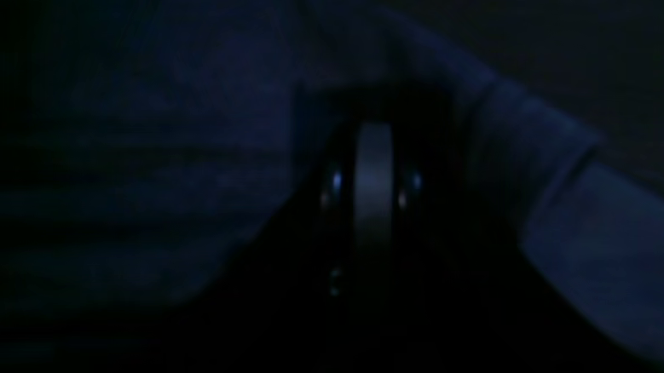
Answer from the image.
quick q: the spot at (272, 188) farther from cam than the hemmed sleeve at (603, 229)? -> yes
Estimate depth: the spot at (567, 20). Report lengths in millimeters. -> 102 millimeters
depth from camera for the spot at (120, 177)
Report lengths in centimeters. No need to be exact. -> 14 centimeters
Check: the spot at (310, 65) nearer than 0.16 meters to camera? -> yes
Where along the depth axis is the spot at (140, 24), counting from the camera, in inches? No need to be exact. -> 5 inches
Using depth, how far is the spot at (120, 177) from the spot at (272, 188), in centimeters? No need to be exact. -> 5 centimeters
